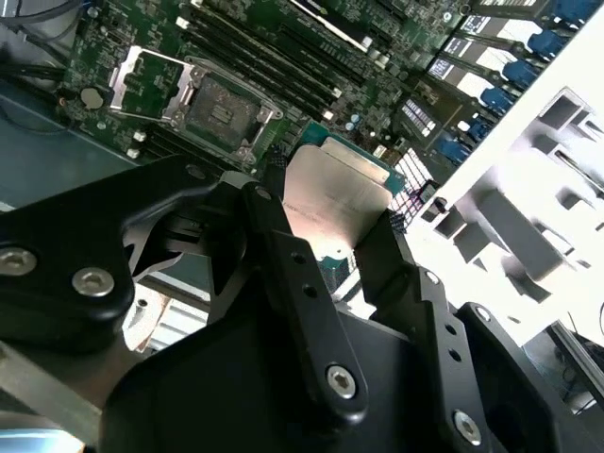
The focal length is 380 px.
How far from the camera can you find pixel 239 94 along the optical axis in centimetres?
35.6

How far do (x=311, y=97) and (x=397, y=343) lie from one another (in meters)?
0.31

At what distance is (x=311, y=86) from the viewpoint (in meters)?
0.35

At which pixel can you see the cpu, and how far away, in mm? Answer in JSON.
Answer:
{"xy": [332, 193], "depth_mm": 144}

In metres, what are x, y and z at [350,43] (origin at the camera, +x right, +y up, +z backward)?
(0.037, 0.132, -0.272)

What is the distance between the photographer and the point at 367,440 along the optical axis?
0.06m

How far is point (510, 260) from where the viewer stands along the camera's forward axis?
477 millimetres

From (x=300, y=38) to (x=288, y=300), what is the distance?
12.28 inches

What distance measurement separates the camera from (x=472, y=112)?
25.7cm

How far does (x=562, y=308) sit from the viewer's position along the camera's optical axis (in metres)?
0.53

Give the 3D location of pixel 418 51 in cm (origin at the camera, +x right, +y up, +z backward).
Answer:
(10.7, 15.7, -33.7)

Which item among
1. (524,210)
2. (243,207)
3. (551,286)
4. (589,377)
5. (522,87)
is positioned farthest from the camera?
(589,377)

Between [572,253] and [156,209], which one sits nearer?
[156,209]

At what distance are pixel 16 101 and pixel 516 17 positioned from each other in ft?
1.42

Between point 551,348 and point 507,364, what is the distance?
2.21 metres

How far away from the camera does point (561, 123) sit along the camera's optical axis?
348mm

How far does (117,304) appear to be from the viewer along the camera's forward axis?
6.2cm

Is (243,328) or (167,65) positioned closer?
(243,328)
